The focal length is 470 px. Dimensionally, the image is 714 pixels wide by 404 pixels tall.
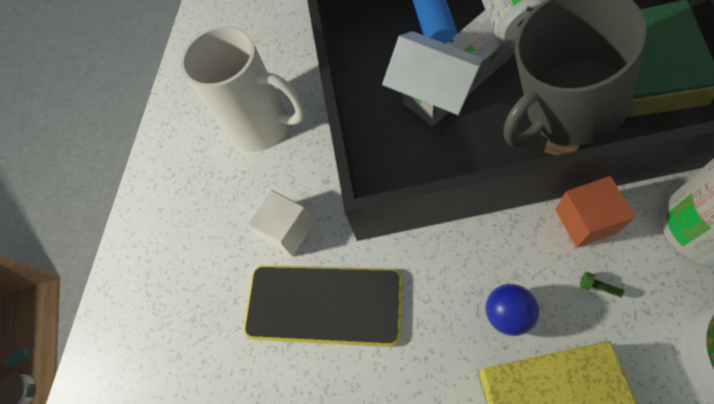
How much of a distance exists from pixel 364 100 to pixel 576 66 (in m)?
0.213

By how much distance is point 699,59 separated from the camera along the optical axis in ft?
1.380

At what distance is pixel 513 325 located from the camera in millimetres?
373

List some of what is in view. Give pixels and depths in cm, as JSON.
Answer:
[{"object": "bolt", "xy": [599, 284], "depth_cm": 40.1}, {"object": "mug", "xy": [577, 61], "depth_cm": 45.3}, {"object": "sponge", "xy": [673, 62], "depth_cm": 42.7}]

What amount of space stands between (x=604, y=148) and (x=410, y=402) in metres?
0.262

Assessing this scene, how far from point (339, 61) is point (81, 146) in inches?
48.72

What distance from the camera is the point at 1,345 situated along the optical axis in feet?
4.006

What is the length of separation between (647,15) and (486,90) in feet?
0.537

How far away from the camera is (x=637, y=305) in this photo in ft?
1.312

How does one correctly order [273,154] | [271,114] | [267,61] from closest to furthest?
[271,114]
[273,154]
[267,61]

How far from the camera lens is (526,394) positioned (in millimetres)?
357

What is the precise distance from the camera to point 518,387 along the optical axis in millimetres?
359

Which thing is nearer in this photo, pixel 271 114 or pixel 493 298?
pixel 493 298

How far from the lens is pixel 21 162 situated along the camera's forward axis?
1.469m

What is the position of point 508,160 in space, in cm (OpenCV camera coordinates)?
(15.0, -4.1, 46.7)

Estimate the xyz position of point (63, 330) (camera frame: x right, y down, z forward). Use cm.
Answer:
(-76.1, 33.3, 122.4)

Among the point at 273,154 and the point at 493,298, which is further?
the point at 273,154

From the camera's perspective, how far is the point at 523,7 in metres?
0.424
